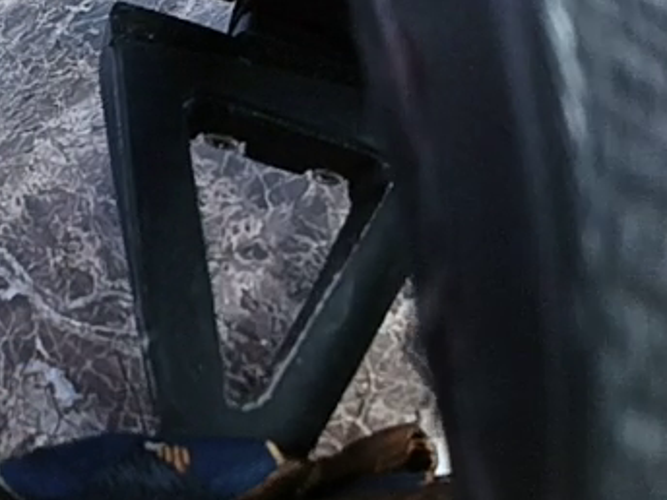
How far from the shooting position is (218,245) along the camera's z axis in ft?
0.552

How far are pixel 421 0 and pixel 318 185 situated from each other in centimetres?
16.2

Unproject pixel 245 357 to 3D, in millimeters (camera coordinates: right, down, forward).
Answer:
(-19, 24, 145)

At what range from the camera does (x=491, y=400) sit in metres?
0.024

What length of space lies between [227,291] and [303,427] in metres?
0.068

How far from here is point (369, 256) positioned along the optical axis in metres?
0.107

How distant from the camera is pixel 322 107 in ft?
0.364

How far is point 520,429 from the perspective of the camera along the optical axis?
0.023 metres

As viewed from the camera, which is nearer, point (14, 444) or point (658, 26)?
point (658, 26)

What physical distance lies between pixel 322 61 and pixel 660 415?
0.101 meters

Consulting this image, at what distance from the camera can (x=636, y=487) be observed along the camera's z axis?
0.071 ft

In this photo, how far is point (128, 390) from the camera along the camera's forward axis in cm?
13.6

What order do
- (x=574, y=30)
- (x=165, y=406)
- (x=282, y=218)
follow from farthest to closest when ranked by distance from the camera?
(x=282, y=218) > (x=165, y=406) > (x=574, y=30)

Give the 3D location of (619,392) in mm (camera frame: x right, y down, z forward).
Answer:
(10, 5, 21)

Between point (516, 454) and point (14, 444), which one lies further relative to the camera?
point (14, 444)

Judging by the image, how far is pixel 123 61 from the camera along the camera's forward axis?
0.096 metres

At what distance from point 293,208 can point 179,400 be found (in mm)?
99

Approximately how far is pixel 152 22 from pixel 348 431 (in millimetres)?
88

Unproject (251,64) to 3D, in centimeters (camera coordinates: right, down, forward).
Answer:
(-1.3, -3.1, 10.7)

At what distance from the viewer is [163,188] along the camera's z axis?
0.309ft

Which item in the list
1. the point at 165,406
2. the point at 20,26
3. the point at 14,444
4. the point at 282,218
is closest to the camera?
the point at 165,406

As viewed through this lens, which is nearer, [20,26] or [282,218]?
[282,218]
